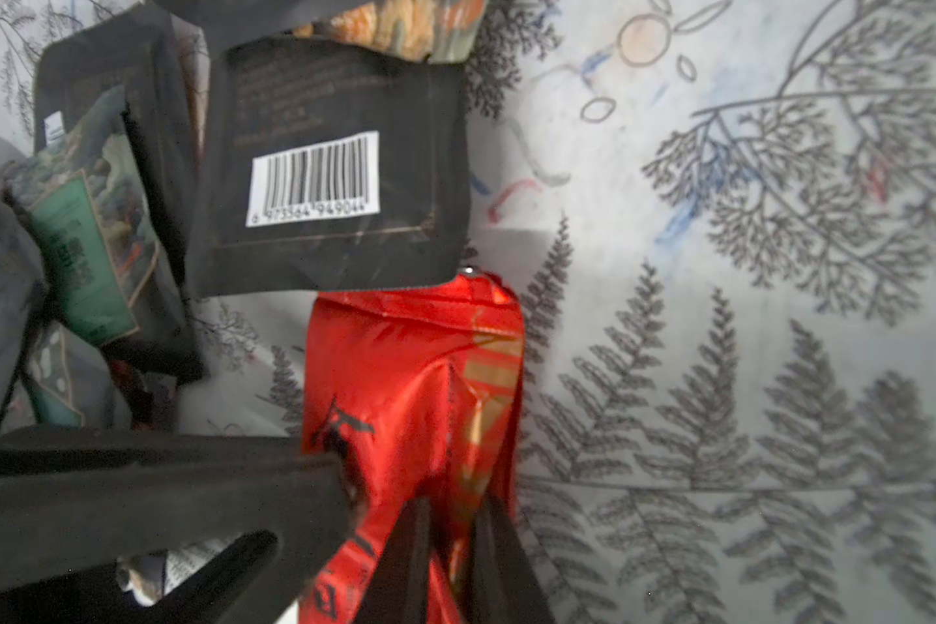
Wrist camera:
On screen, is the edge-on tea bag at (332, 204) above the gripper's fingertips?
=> Yes
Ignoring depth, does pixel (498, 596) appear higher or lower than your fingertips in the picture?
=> Lower
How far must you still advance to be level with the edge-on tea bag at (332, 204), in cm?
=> 3.4cm
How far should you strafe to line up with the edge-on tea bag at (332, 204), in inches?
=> Left 1.1in
